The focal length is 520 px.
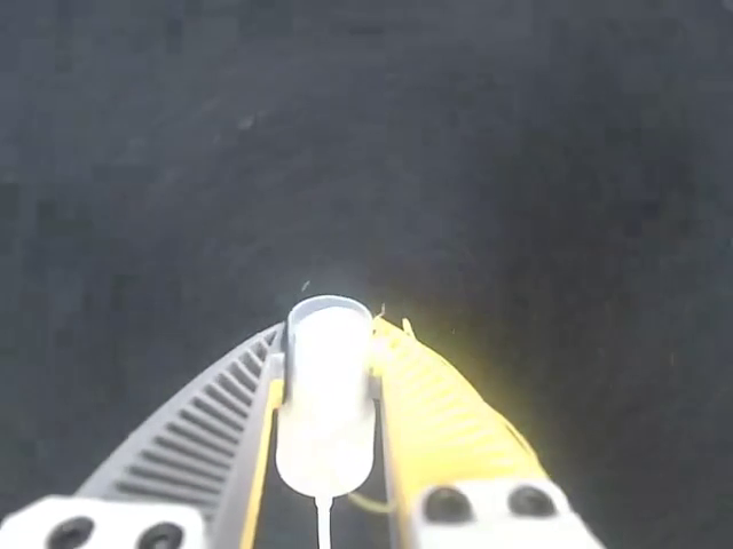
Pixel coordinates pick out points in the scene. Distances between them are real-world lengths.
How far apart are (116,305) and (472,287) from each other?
0.319ft

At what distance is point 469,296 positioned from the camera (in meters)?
0.143

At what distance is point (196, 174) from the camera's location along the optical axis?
0.418ft

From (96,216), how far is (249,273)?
4.0 centimetres

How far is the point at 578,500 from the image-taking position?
179 mm

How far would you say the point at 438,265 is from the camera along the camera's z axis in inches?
5.48

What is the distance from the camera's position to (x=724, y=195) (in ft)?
0.427

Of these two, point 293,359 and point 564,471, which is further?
point 564,471

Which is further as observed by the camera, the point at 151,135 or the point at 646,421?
the point at 646,421

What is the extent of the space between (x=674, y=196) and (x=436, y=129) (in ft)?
0.205

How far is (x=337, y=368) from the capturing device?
11.5cm

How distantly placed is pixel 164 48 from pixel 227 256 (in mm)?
51

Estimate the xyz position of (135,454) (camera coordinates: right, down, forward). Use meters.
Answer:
(-0.035, 0.031, 0.085)

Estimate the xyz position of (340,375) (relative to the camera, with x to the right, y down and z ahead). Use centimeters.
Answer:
(-0.3, 2.4, 11.6)

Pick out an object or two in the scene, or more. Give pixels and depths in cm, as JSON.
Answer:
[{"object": "black table", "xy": [515, 137], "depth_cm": 12.4}]

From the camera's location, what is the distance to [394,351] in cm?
11.9

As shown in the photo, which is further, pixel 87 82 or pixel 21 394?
pixel 21 394

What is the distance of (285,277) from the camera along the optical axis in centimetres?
14.0
